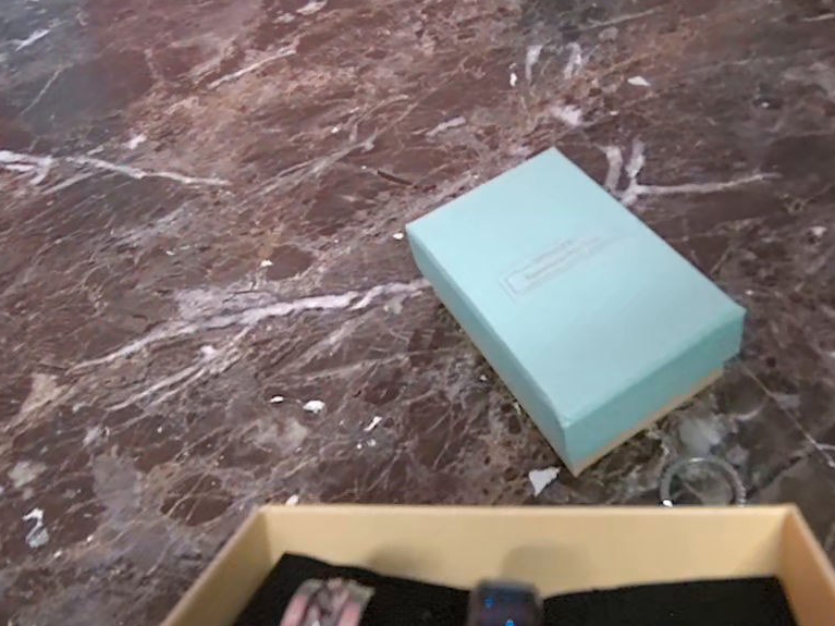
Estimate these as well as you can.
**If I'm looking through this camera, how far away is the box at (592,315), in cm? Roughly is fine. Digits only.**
18

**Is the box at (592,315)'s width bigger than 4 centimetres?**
Yes

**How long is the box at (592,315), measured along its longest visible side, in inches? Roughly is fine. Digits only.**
3

